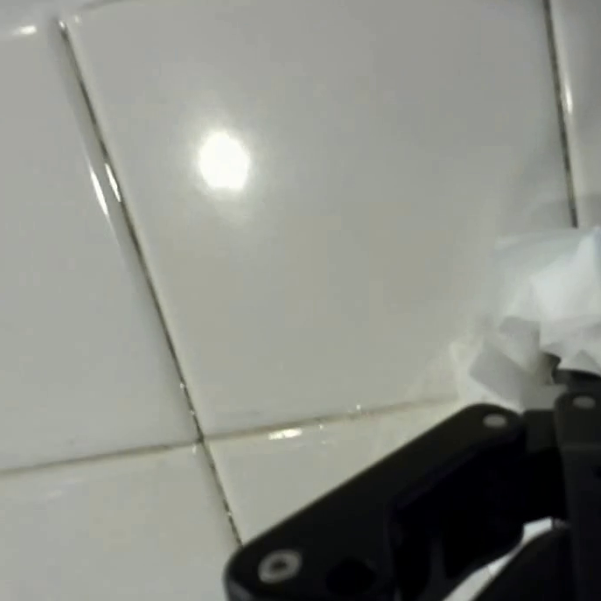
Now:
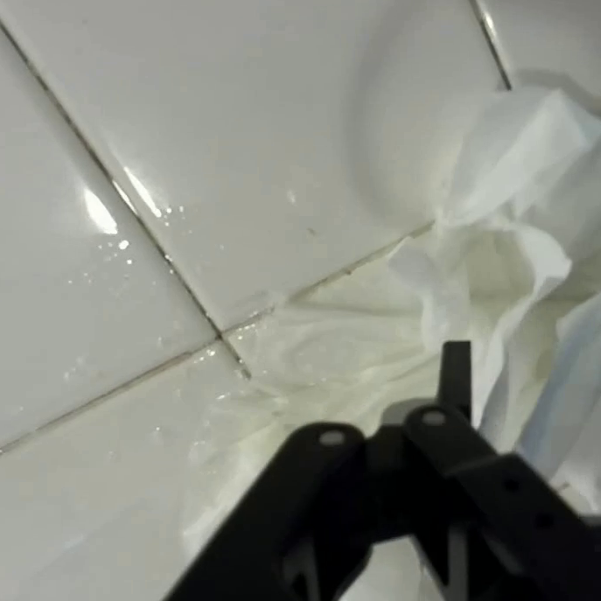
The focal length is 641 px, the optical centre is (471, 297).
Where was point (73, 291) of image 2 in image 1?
[62, 347]
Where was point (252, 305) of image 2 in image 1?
[243, 420]
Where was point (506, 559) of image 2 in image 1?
on the gripper
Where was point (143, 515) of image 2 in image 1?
[64, 581]
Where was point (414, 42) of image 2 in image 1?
[488, 206]
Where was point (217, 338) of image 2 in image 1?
[199, 438]
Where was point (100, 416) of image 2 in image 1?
[51, 473]
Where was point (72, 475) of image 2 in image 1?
[6, 520]
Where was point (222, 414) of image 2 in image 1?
[173, 509]
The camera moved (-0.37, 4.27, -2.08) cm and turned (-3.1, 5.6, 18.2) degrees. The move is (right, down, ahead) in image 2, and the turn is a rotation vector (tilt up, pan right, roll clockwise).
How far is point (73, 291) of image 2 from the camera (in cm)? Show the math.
Same point in image 1: (62, 347)
Lens distortion: small
Without the rotation = (62, 347) rotated by (3.1, -5.6, -18.2) degrees = (7, 458)
Disparity in y = 458 − 291 = 167 px
Pixels from centre = 458 − 297 = 161 px
Depth = (focal length × move down − pixels from centre × move ahead) ÷ disparity = (641 × 4.27 − 161 × (-2.08)) ÷ 167 = (2737.07 − (-334.88)) ÷ 167 = 3071.95 ÷ 167 = 18.4 cm
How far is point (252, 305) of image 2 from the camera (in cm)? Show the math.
Same point in image 1: (243, 420)
Lens distortion: small
Without the rotation = (243, 420) rotated by (3.1, -5.6, -18.2) degrees = (221, 465)
Disparity in y = 465 − 305 = 160 px
Pixels from centre = 465 − 297 = 168 px
Depth = (focal length × move down − pixels from centre × move ahead) ÷ disparity = (641 × 4.27 − 168 × (-2.08)) ÷ 160 = (2737.07 − (-349.44)) ÷ 160 = 3086.51 ÷ 160 = 19.3 cm
